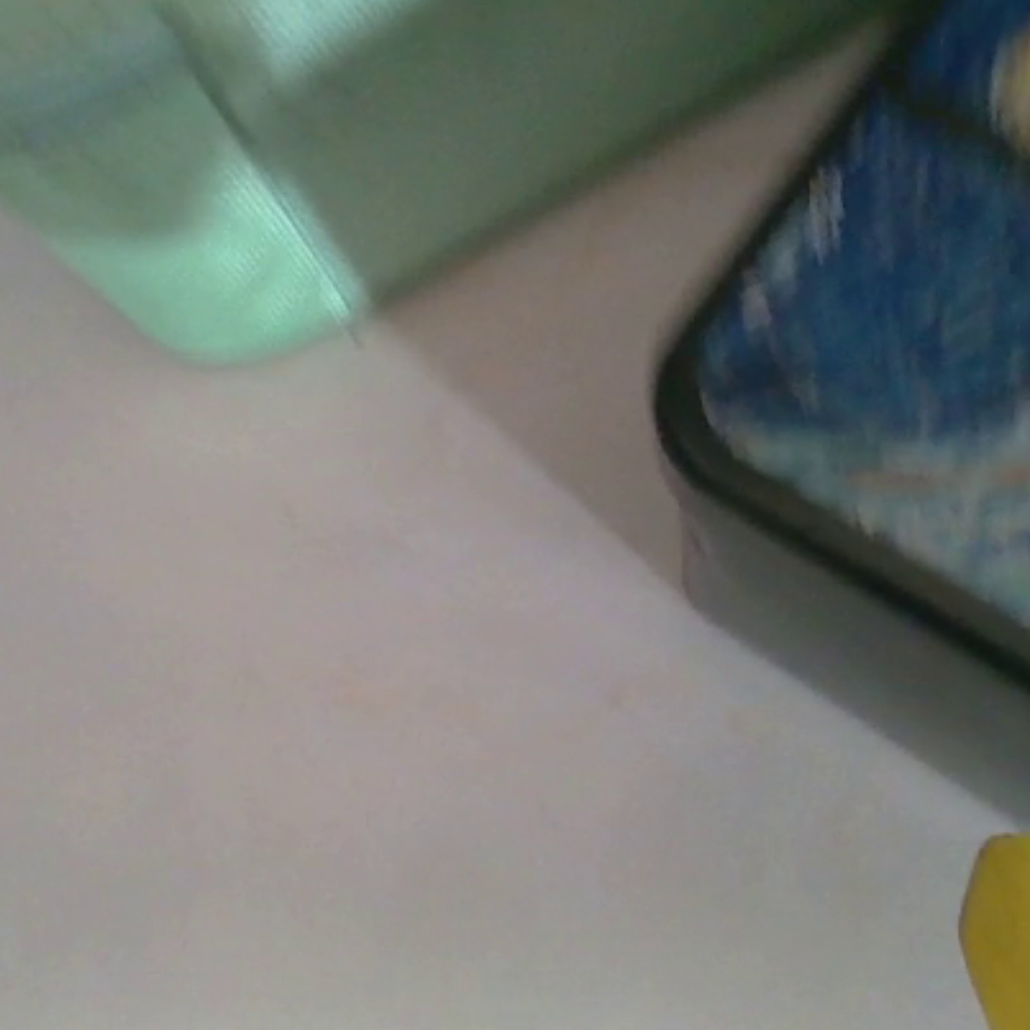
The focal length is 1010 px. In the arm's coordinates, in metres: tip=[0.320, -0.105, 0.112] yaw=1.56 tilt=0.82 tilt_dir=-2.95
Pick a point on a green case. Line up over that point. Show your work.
Green case: pixel (388, 114)
Going straight down, the gripper lands at: (569, 876)
Error right in the picture ~ -0.016 m
Error up in the picture ~ 0.114 m
Picture right, in the arm's axes = (cos(yaw), sin(yaw)) = (cos(1.56), sin(1.56)) = (0.011, 1.000)
Picture up, in the arm's axes = (-sin(yaw), cos(yaw)) = (-1.000, 0.011)
Move = error right * picture right + error up * picture up = -0.016 * (0.011, 1.000) + 0.114 * (-1.000, 0.011) = (-0.114, -0.015) m
New position = tip + move = (0.320, -0.105) + (-0.114, -0.015) = (0.206, -0.120) m
Length of the move = sqrt((-0.114)**2 + (-0.015)**2) = 0.115 m
Already lined up (within 0.02 m)? 0.115 >= 0.02, so no
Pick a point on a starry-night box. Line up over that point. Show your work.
Starry-night box: pixel (1000, 395)
Going straight down, the gripper lands at: (569, 876)
Error right in the picture ~ 0.056 m
Error up in the picture ~ 0.047 m
Picture right, in the arm's axes = (cos(yaw), sin(yaw)) = (cos(1.56), sin(1.56)) = (0.011, 1.000)
Picture up, in the arm's axes = (-sin(yaw), cos(yaw)) = (-1.000, 0.011)
Move = error right * picture right + error up * picture up = 0.056 * (0.011, 1.000) + 0.047 * (-1.000, 0.011) = (-0.046, 0.057) m
New position = tip + move = (0.320, -0.105) + (-0.046, 0.057) = (0.274, -0.048) m
Length of the move = sqrt((-0.046)**2 + 0.057**2) = 0.073 m
Already lined up (within 0.02 m)? 0.073 >= 0.02, so no
